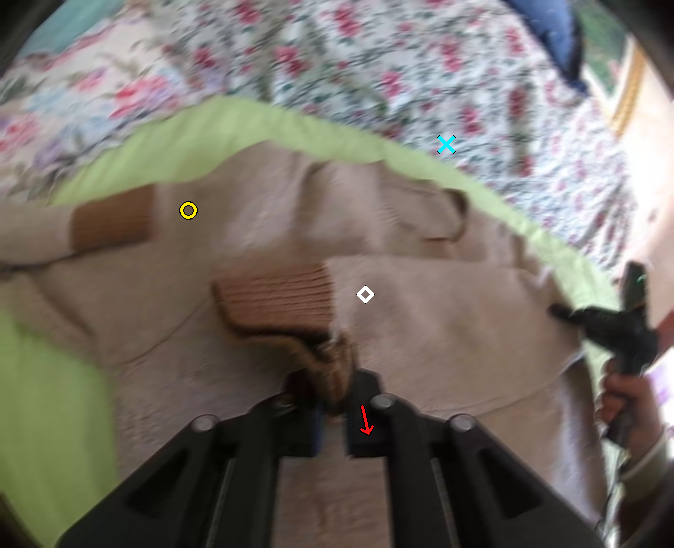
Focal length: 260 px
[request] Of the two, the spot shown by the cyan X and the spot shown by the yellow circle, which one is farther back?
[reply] The spot shown by the cyan X.
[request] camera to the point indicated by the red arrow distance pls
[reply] About 66mm.
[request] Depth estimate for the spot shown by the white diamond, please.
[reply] About 154mm.
